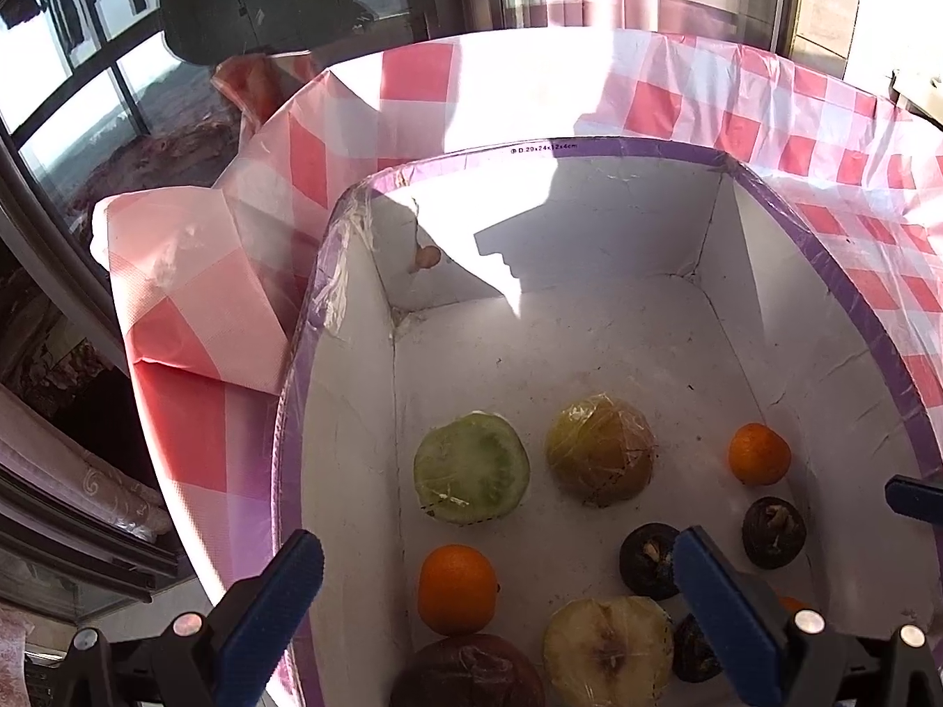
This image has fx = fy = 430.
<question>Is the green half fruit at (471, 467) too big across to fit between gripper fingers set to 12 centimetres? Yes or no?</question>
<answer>no</answer>
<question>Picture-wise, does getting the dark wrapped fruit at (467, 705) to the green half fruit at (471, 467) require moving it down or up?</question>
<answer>up</answer>
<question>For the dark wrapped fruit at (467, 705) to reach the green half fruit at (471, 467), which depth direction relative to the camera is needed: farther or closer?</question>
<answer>farther</answer>
